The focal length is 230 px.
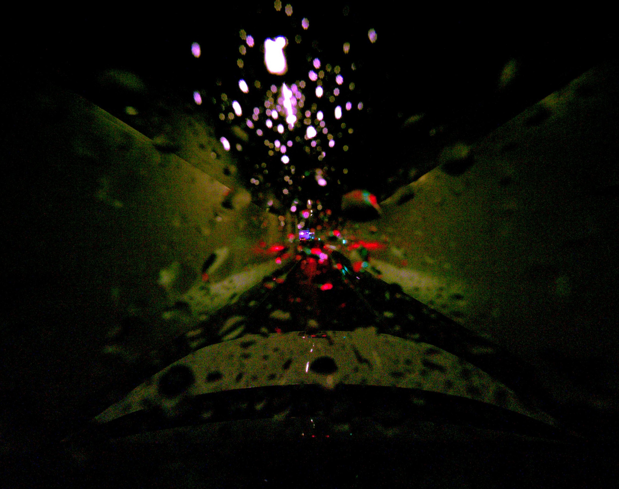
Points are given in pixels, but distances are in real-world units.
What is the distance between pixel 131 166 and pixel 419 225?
5.61m

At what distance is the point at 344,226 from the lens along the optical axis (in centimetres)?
2153

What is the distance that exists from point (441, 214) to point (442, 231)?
1.11 ft

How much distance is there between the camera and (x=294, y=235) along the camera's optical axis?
23.5 metres

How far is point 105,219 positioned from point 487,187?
4.95 meters

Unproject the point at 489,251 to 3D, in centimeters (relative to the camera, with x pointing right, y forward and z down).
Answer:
(257, 339, 12)

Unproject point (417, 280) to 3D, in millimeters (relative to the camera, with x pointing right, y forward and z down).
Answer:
(2645, 5892, 950)

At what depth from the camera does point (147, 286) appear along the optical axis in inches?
124

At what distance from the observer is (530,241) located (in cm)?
271

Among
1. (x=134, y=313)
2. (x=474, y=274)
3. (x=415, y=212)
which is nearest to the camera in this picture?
(x=134, y=313)

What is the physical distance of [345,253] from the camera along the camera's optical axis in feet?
70.0

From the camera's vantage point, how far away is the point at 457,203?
4086 millimetres

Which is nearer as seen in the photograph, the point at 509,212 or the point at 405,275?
the point at 509,212

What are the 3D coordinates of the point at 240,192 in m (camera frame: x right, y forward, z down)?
(-2.29, 7.21, -1.55)

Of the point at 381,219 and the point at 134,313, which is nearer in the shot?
the point at 134,313

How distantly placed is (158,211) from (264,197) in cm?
715

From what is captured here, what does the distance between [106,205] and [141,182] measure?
640mm

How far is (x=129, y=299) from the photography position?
2.84m

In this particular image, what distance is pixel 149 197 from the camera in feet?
10.7

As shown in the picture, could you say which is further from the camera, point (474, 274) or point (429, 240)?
point (429, 240)

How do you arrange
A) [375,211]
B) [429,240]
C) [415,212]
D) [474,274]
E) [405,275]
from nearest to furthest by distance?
1. [474,274]
2. [429,240]
3. [415,212]
4. [405,275]
5. [375,211]

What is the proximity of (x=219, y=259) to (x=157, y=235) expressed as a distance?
2.13 m

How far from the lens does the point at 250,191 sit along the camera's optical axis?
8345 mm
